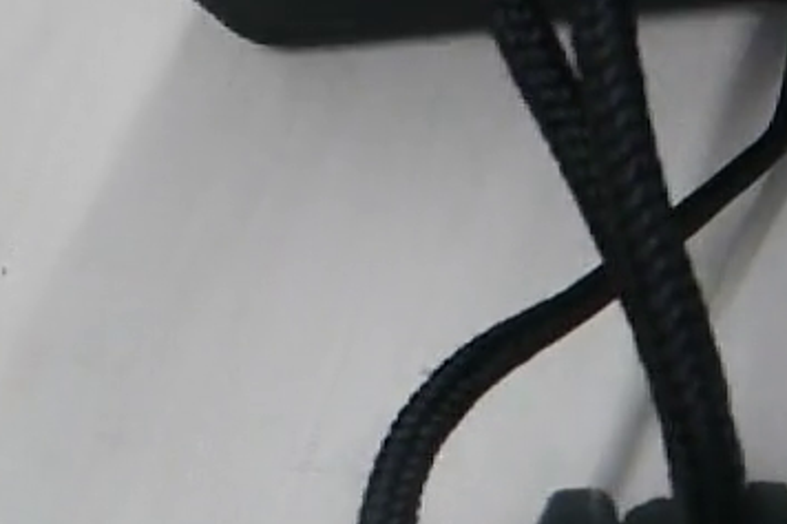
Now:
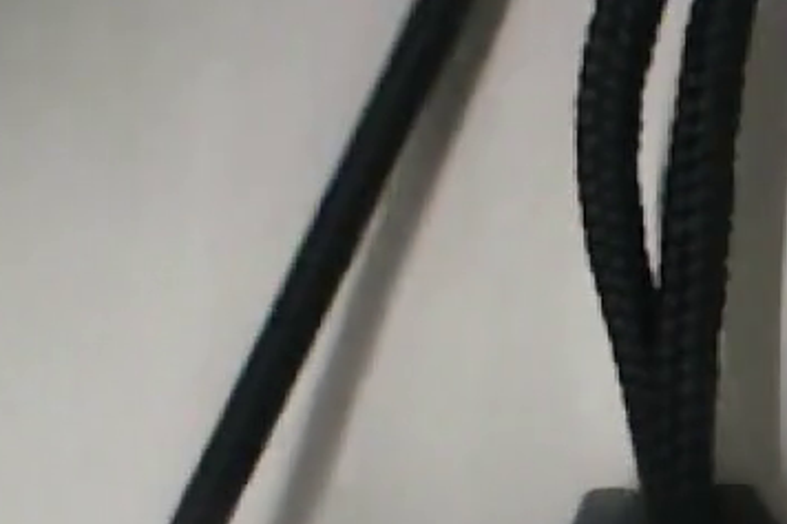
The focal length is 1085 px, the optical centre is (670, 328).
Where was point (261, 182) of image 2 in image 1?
[525, 288]
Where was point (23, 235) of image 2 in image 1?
[361, 265]
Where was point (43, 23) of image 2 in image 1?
[412, 155]
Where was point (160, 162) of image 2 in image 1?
[466, 256]
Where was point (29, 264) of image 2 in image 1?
[361, 282]
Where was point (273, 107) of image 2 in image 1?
[544, 252]
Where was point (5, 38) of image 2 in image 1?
[383, 153]
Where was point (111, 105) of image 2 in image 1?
[444, 215]
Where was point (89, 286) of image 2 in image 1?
[398, 307]
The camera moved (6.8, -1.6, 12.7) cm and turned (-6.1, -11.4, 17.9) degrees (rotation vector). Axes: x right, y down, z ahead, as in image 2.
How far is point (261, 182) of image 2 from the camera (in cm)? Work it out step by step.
Same point in image 1: (525, 288)
Lens distortion: small
Corrected for the turn = (525, 288) rotated by (6.1, 11.4, -17.9) degrees = (715, 187)
Disparity in x = 715 - 261 = 454 px
Pixels from centre = 715 - 670 = 45 px
Depth = (focal length * move right - pixels from centre * move ahead) / disparity = (1085 * 6.8 - 45 * 12.7) / 454 = (7378 - 571.5) / 454 = 6806.5 / 454 = 15.0 cm
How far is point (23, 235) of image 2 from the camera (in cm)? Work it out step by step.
Same point in image 1: (361, 265)
Lens distortion: too large to triangulate
Depth ~ 16.6 cm
